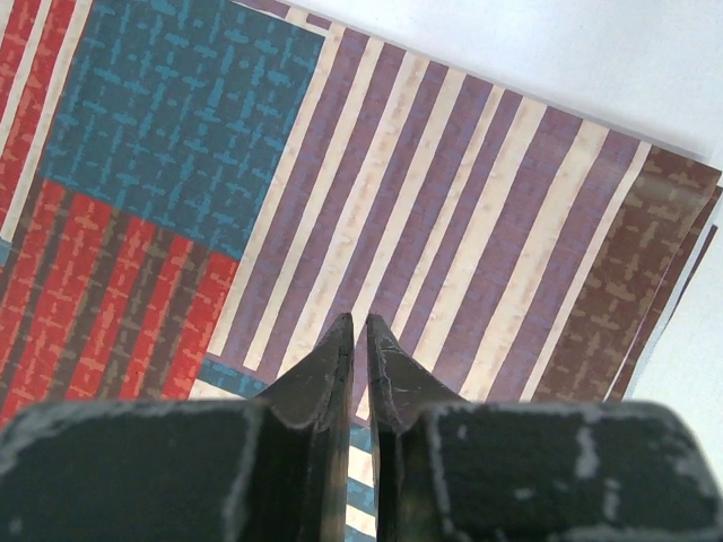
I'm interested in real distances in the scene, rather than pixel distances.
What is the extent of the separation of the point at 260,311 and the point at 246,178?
0.060 metres

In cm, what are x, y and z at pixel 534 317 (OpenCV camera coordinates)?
(7.4, 2.0, 19.0)

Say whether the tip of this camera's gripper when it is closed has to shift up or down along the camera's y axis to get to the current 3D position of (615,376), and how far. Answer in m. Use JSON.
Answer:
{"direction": "down", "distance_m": 0.027}

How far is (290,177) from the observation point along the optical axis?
0.640 ft

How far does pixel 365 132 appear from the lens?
0.192 metres

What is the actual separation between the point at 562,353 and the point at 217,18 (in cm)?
21.1

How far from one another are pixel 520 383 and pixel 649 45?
15.3cm

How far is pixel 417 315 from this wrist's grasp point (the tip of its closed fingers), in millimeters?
51

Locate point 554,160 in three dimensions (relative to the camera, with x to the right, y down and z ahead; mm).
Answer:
(80, -47, 186)

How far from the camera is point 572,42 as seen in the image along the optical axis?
7.27 inches

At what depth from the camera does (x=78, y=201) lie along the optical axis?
7.97 inches

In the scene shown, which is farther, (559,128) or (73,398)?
(73,398)

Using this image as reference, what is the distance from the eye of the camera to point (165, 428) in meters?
0.033

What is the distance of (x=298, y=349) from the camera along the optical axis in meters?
0.199

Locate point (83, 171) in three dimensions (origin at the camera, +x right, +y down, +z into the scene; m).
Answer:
(-0.130, -0.047, 0.201)

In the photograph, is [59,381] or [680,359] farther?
[59,381]

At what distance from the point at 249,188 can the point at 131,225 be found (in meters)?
0.059

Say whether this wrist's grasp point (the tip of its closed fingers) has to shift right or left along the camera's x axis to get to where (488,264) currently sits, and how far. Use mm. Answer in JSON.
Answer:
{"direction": "right", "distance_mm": 56}

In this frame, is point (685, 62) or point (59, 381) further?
point (59, 381)

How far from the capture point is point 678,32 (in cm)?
18.2

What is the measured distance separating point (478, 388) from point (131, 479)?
0.180m

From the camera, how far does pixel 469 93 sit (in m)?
0.187

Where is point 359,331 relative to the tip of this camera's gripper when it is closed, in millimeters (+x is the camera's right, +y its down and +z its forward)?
(0, 8, 48)

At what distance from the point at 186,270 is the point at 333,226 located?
0.071m

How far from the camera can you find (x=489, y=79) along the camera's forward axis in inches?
7.42
